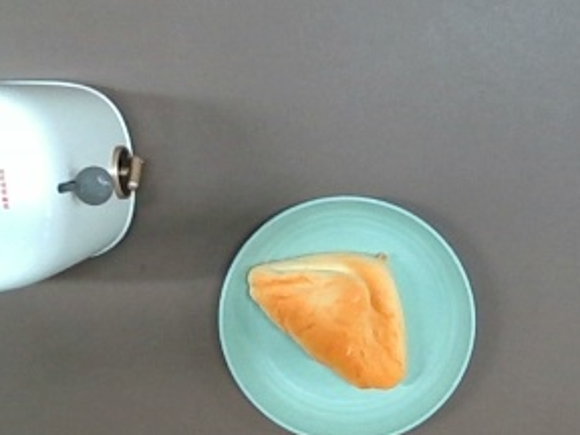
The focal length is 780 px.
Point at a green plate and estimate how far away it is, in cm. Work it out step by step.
Location: (282, 381)
Edge pixels: (220, 321), (474, 321)
Apparent size = 474 - 220 = 254 px
Actual size: about 19.9 cm
Depth = focal length * actual size / apparent size = 780 * 19.9 / 254 = 61.1 cm
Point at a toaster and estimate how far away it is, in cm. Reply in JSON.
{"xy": [33, 200], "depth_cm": 45.4}
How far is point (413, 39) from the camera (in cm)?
59.2
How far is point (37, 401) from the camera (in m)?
0.642
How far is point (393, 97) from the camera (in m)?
0.599
